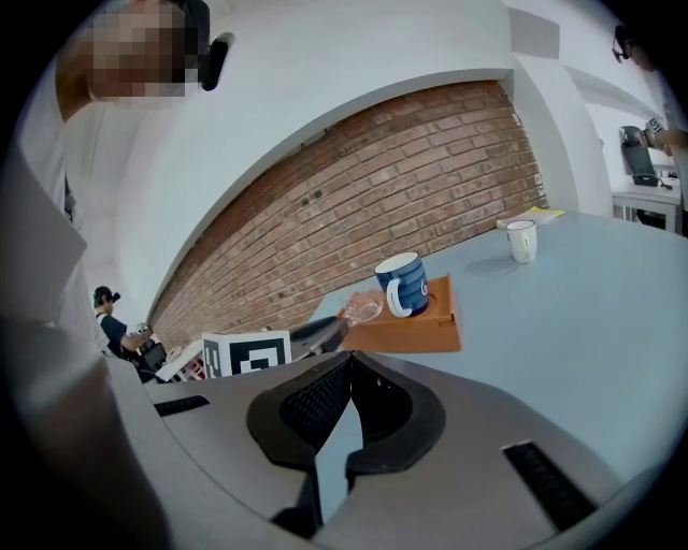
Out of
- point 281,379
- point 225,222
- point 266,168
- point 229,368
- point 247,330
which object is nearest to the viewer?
point 281,379

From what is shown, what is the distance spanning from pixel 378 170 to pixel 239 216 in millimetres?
749

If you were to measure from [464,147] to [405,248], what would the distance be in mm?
510

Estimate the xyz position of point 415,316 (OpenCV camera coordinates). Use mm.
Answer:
(103, 66, 247)

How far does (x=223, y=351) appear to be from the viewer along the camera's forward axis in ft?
0.345

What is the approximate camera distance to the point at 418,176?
566 mm

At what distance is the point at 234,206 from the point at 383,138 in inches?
31.92

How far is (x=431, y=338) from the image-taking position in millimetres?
236

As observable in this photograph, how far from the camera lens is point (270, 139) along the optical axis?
47.8 cm

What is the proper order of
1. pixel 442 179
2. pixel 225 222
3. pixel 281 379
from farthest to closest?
pixel 225 222
pixel 442 179
pixel 281 379

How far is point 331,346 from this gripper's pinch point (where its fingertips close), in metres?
0.111

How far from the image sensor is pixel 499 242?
17.72 inches

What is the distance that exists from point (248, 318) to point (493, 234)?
4.784 ft

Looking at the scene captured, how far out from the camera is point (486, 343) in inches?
8.11

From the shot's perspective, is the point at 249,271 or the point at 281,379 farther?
the point at 249,271

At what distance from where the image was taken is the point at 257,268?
84.7 cm

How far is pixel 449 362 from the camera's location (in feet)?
0.708

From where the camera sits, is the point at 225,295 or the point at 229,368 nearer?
the point at 229,368

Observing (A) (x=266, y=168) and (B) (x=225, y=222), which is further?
(B) (x=225, y=222)

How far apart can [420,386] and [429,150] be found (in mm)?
768

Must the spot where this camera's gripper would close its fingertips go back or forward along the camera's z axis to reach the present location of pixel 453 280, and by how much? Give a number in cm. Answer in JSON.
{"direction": "forward", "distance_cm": 30.3}

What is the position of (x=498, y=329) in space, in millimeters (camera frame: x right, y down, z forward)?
(250, 92, 212)

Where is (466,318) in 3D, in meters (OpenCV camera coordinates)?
(0.225, 0.085, 0.275)

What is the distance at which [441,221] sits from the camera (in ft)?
2.004

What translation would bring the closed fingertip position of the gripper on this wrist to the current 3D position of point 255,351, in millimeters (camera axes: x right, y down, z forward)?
(-77, 14, 16)

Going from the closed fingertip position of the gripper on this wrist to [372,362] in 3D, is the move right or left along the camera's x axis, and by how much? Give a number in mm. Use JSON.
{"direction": "right", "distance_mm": 20}

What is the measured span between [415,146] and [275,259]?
83.2 centimetres
